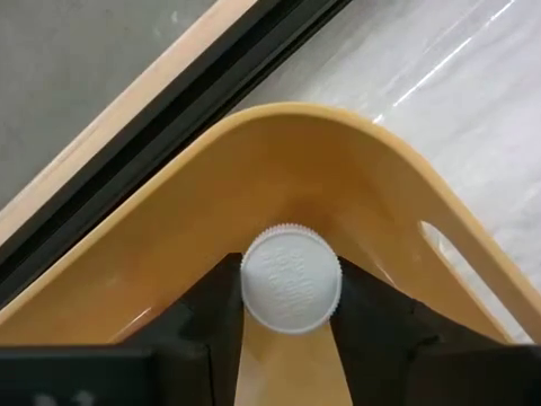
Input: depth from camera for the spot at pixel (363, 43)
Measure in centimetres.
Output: 15.5
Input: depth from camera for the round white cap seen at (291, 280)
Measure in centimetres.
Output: 9.0
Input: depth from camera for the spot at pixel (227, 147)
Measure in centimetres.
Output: 8.5
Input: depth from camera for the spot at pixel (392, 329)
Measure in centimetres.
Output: 6.7
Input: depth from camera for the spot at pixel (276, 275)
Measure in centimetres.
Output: 9.0
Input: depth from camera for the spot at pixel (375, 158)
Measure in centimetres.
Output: 8.5
